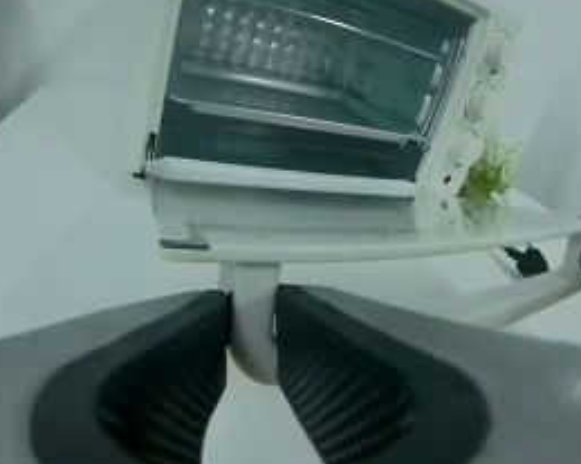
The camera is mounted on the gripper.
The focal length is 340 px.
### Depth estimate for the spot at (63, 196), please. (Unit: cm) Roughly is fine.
Approximately 26 centimetres.

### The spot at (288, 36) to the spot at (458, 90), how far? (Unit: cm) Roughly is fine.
It comes to 28 centimetres.

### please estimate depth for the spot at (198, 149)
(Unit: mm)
306 millimetres, roughly.

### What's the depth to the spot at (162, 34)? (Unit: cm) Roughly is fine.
Roughly 21 centimetres.

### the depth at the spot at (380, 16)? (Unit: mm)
Close to 321 millimetres.

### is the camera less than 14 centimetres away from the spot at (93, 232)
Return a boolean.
False

